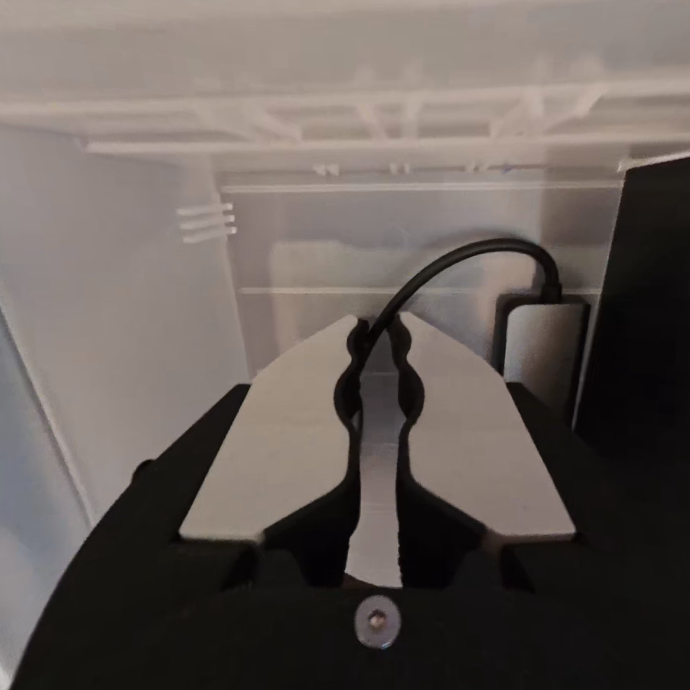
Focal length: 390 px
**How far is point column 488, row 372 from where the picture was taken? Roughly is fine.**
approx. 10 cm

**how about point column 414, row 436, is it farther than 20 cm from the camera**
no

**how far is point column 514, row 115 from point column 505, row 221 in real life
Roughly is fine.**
approx. 7 cm

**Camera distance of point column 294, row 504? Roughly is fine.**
approx. 7 cm

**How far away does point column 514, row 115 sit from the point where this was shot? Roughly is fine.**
approx. 6 cm

